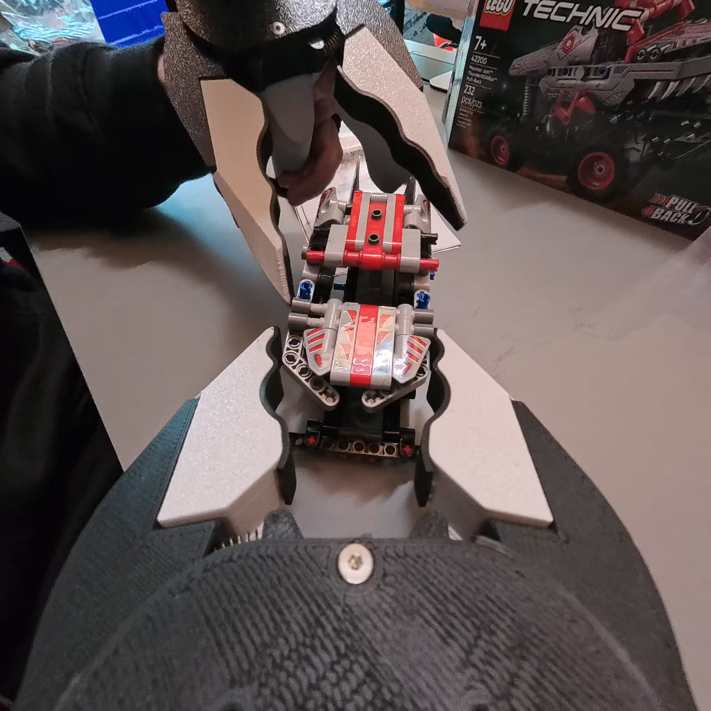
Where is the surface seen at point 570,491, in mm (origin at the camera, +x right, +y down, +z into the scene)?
(47, 30, 65)

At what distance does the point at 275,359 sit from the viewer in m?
0.120

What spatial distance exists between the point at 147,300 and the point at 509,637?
279 mm

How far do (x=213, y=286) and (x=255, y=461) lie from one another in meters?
0.210

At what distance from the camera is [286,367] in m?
0.125

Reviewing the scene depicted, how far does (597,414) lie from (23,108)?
42.8cm

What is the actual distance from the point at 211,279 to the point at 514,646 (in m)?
0.269

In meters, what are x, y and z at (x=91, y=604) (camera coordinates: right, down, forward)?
(-0.042, 0.040, 0.048)

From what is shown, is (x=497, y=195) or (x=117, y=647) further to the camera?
(x=497, y=195)

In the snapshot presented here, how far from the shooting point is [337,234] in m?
0.131

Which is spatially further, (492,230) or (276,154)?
(492,230)

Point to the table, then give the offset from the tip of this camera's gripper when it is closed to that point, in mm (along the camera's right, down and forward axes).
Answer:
(558, 327), offset (145, -6, 60)

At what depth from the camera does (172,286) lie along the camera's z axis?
24.2cm

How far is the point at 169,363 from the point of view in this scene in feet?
0.660

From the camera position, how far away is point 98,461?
223mm

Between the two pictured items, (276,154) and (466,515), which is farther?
(276,154)

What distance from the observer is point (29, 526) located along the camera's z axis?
18.1 cm

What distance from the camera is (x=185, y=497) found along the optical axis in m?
0.063
